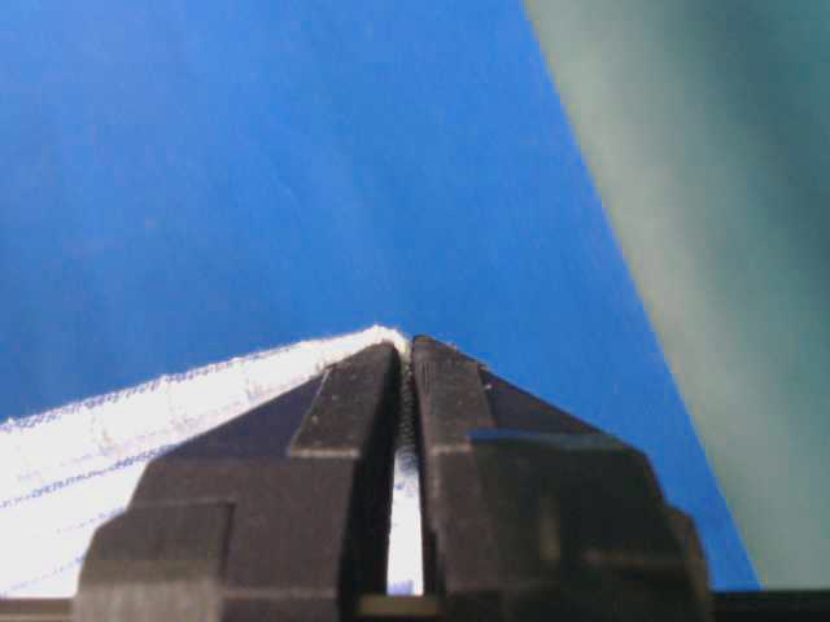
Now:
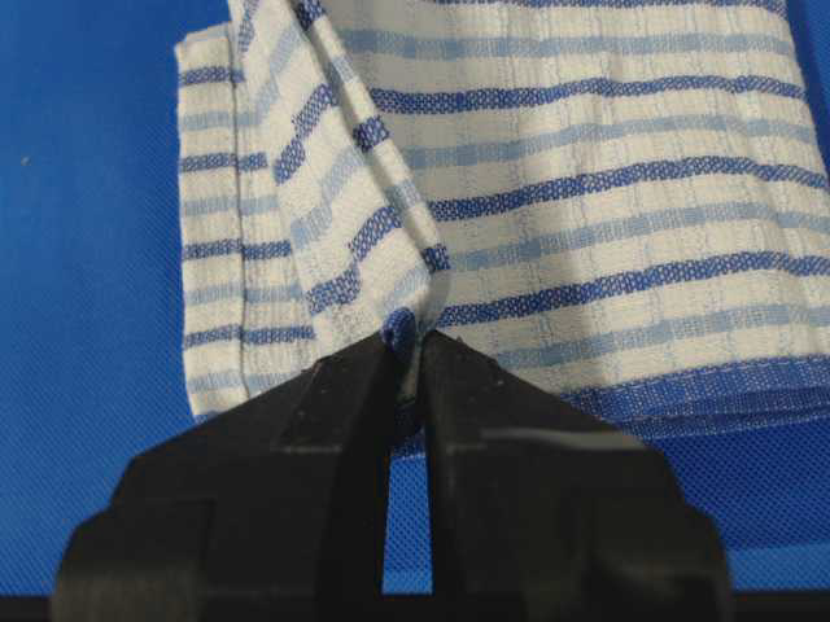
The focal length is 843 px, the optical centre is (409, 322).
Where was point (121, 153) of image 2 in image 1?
out of view
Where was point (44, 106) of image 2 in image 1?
out of view
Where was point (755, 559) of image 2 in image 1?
out of view
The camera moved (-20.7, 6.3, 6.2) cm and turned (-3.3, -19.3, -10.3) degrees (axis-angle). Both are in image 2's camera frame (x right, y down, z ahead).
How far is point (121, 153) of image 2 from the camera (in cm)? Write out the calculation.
Match in image 1: out of view, so can't triangulate
Depth ≈ 25.6 cm
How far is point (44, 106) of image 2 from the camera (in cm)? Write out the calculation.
Match in image 1: out of view, so can't triangulate
Depth ≈ 26.3 cm
